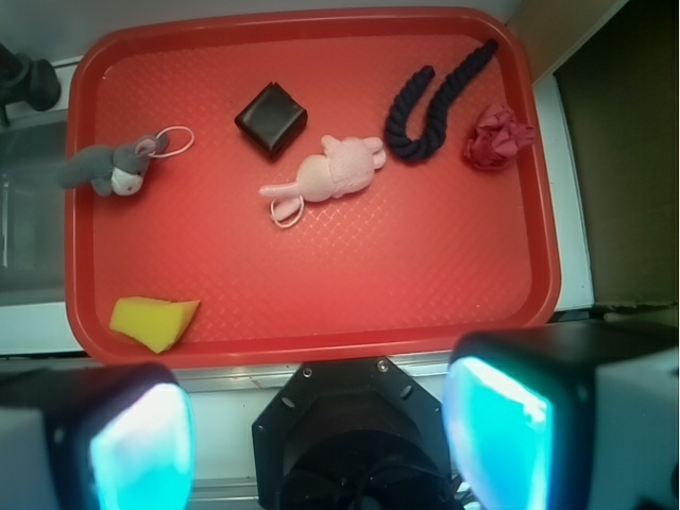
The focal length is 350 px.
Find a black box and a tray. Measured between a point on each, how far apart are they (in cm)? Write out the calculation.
Black box: at (271, 118), depth ≈ 28.2 cm
Tray: at (425, 276), depth ≈ 29.7 cm
Gap across the image ≈ 18.2 cm
Depth gap = 29.7 - 28.2 = 1.5 cm
Straight-line distance = √(gap across the image² + depth gap²) = √(18.2² + 1.5²) = 18.3 cm
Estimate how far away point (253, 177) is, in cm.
30.2
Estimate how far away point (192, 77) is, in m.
0.31
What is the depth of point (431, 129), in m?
0.29
